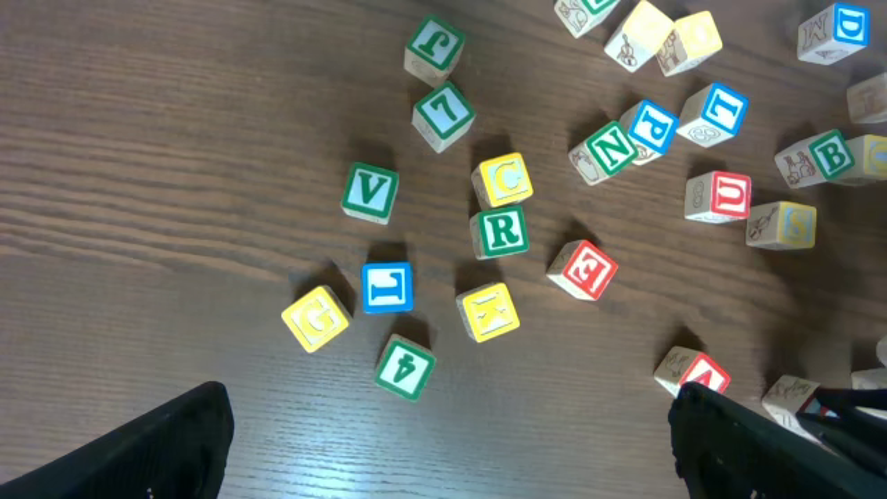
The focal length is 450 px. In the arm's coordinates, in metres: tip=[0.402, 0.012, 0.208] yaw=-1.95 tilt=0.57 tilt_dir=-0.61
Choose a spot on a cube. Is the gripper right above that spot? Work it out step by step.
Cube: at (584, 269)
Spot straight below the gripper: (401, 334)
Error right in the picture: about 0.118 m
Error up in the picture: about 0.042 m
Picture right, in the arm's axes = (cos(yaw), sin(yaw)) = (cos(-1.95), sin(-1.95)) = (-0.370, -0.929)
Picture up, in the arm's axes = (-sin(yaw), cos(yaw)) = (0.929, -0.370)
Move = error right * picture right + error up * picture up = 0.118 * (-0.370, -0.929) + 0.042 * (0.929, -0.370) = (-0.005, -0.125) m
Target = tip + move = (0.402, 0.012) + (-0.005, -0.125) = (0.397, -0.113) m
Distance to move = sqrt((-0.005)^2 + (-0.125)^2) = 0.125 m
Lined up (within 0.02 m)? 0.125 >= 0.02, so no
